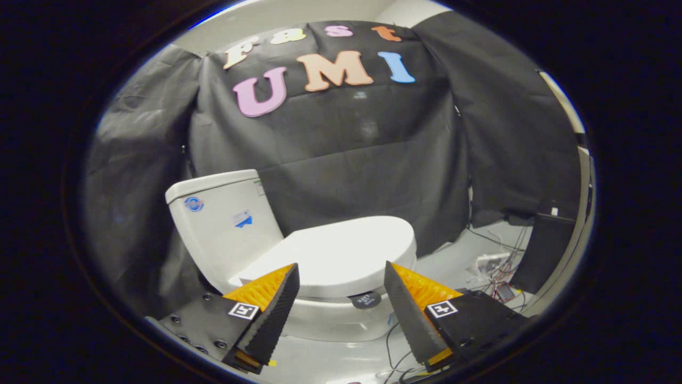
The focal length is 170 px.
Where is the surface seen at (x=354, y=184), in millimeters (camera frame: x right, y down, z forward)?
(43, -75, 801)

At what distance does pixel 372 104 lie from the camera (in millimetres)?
734

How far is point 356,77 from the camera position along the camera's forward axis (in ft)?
2.194

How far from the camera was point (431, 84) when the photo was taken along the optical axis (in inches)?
29.00

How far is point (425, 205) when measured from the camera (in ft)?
2.734

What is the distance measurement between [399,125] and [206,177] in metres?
0.851

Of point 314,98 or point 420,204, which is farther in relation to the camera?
point 420,204

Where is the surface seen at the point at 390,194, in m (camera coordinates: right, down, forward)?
(0.218, -0.023, 0.826)

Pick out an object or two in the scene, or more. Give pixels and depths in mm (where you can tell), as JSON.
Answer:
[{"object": "bowl", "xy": [331, 320]}, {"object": "tank", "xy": [220, 222], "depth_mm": 372}, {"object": "black box", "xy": [543, 250]}, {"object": "small board", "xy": [505, 292]}, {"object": "small dark round disc", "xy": [366, 300]}]

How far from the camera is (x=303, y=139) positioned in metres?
0.741

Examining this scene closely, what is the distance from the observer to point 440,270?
66.1 centimetres

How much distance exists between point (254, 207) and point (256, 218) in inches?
1.64

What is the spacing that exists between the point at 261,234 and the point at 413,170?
2.469 feet

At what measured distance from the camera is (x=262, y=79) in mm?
622

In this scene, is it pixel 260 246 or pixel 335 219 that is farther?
pixel 335 219

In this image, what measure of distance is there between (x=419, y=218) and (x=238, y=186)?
813mm

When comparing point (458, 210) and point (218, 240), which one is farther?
point (458, 210)

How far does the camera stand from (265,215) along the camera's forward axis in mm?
559
